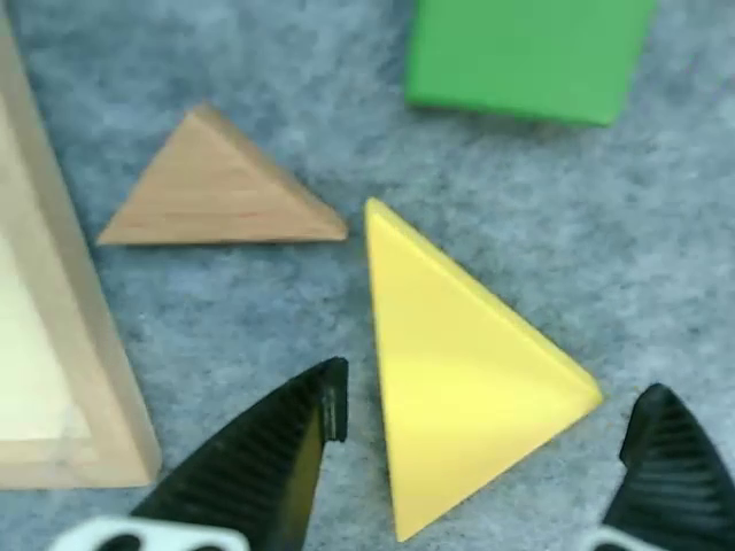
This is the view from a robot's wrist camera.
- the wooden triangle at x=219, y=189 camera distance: 94 millimeters
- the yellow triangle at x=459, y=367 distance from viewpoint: 104 millimeters
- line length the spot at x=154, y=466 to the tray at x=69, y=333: 43 millimeters
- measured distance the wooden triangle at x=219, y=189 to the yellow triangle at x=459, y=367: 57 millimeters
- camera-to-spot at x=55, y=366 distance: 121 millimeters
